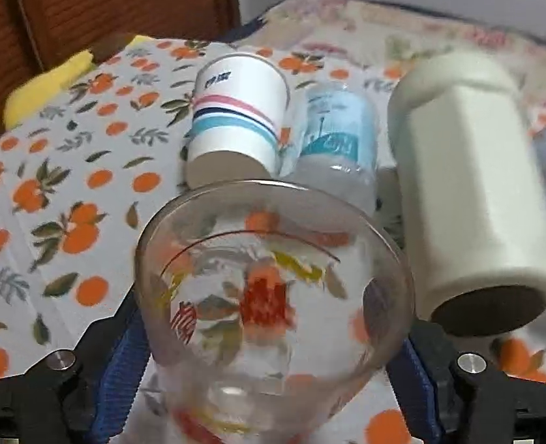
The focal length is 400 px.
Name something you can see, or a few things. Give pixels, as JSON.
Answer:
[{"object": "glass cup", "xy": [273, 300]}]

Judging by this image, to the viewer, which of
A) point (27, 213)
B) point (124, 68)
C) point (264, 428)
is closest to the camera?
point (264, 428)

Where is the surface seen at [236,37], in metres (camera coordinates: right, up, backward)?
(-0.104, 0.523, -1.058)

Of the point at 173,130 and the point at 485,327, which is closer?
the point at 485,327

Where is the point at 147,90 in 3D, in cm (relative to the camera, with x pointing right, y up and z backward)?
(-12.5, 12.9, -37.1)

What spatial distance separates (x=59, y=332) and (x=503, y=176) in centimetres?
23.5

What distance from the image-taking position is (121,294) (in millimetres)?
214

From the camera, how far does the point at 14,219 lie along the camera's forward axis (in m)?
0.26

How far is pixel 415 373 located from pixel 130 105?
0.35 metres

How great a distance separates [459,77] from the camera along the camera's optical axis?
185 millimetres

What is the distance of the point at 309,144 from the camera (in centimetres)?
20.8

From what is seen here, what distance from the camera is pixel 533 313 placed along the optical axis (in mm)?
149

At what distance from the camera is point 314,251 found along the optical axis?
0.12m

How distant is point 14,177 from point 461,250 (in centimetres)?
33.3

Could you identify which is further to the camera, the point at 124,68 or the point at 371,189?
the point at 124,68

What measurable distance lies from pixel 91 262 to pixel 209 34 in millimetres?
1170

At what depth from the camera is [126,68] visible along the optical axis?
409 mm

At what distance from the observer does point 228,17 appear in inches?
49.88
